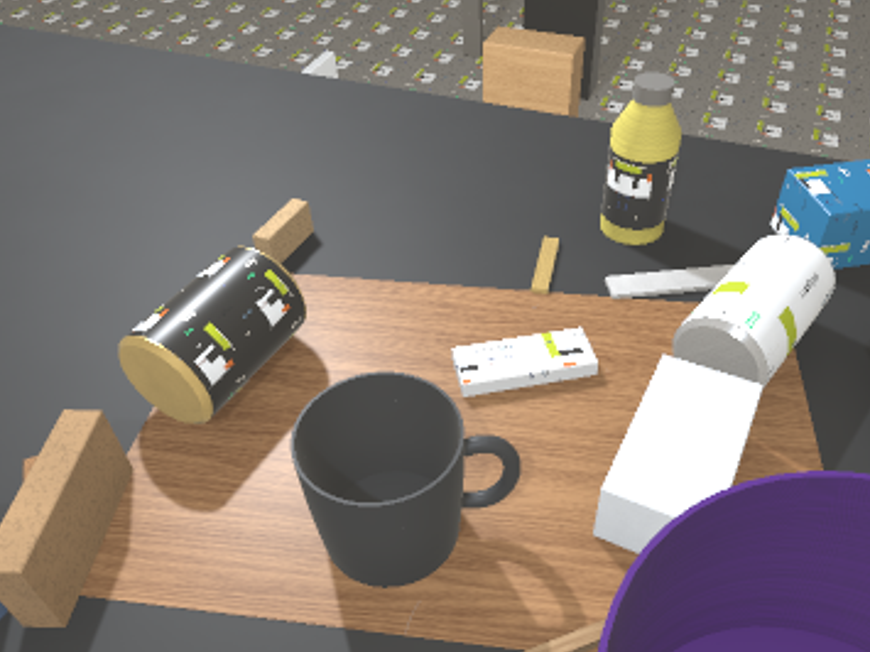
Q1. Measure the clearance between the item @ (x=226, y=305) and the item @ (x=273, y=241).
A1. ~5.5 cm

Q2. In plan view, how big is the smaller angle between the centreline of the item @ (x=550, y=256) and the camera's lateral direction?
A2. ~76 degrees

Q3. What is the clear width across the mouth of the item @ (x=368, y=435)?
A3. ~8.6 cm

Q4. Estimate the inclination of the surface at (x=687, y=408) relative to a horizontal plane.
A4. ~0 degrees

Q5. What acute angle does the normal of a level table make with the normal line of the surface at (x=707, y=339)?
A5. ~89 degrees

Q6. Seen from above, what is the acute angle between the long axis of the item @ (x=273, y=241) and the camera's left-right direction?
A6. ~64 degrees

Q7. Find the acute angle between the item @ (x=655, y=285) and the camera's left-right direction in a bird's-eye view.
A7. ~6 degrees

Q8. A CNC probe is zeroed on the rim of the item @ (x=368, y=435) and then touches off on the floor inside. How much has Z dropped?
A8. ~8.3 cm

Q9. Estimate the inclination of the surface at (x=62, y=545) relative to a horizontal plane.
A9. ~90 degrees

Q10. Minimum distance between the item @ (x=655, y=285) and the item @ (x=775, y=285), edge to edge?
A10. ~1.3 cm

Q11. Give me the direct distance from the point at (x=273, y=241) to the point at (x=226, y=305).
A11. ~13.7 cm

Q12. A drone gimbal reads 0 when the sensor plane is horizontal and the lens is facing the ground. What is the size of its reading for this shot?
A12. ~48 degrees

